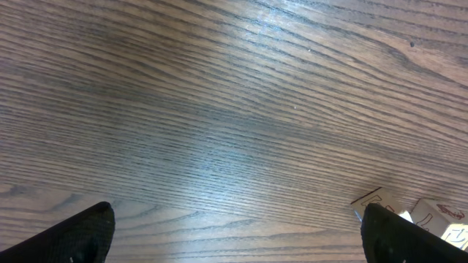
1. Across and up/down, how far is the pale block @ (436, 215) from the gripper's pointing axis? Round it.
17 cm to the right, 8 cm down
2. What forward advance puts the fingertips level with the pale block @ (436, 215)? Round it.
8 cm
